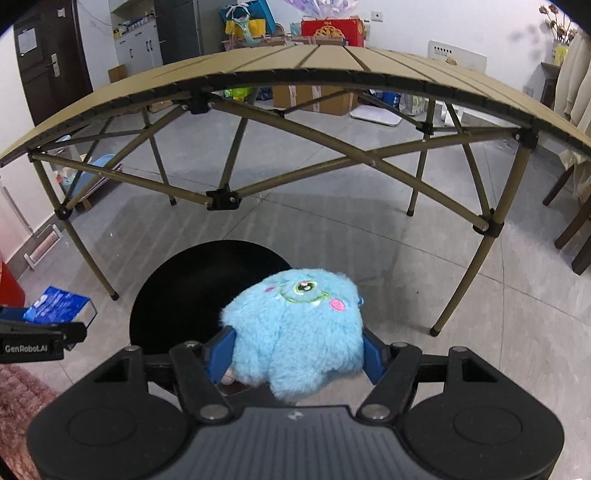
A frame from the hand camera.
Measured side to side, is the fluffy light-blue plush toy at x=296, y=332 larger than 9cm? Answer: Nope
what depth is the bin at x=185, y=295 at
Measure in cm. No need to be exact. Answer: ~40cm
